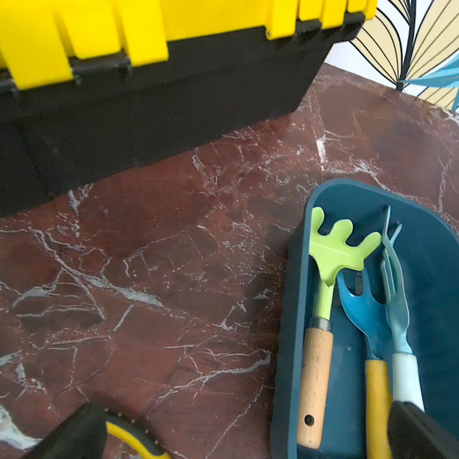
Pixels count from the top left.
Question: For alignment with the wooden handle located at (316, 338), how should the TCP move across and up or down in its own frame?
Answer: 5.7 centimetres right / 8.4 centimetres down

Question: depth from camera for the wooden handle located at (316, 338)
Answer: approximately 24.3 centimetres

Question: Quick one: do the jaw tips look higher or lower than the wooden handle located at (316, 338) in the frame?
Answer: lower

